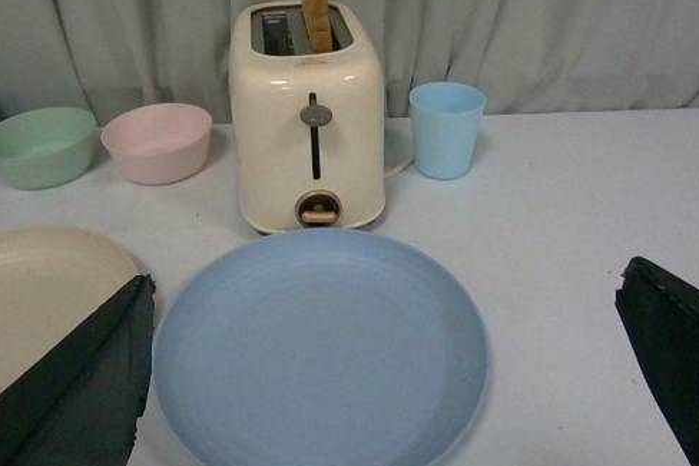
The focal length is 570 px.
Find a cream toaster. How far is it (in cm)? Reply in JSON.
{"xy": [308, 108], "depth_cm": 43.0}
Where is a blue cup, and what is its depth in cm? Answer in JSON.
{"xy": [454, 122], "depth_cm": 56.1}
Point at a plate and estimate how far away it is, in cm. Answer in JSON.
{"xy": [321, 357], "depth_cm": 40.0}
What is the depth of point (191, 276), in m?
0.484
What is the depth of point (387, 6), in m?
0.628
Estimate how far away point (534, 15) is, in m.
0.641
